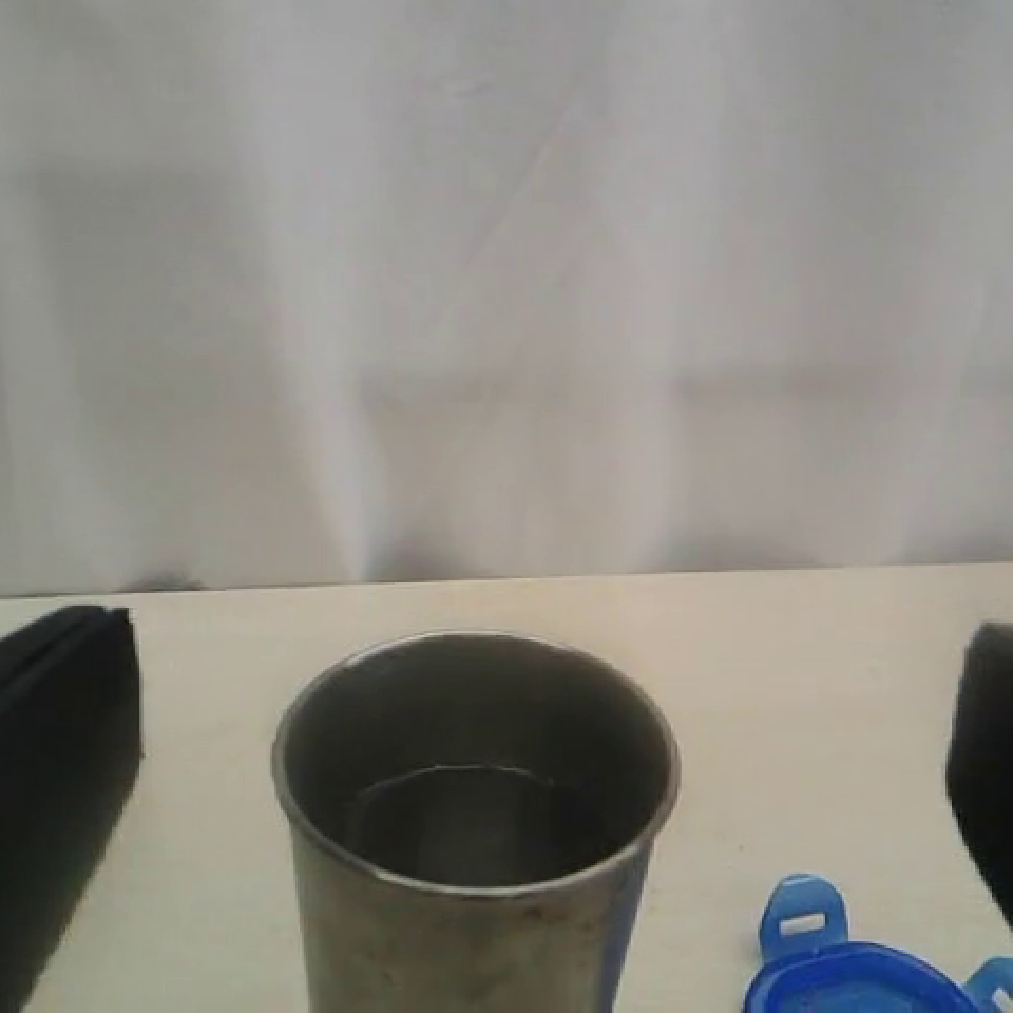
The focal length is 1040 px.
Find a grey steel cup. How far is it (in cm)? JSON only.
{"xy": [475, 781], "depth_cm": 27.9}
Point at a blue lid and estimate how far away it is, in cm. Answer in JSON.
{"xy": [824, 971], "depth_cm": 34.4}
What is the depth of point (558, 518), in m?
0.595
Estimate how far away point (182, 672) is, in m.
0.497
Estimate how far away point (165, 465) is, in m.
0.535
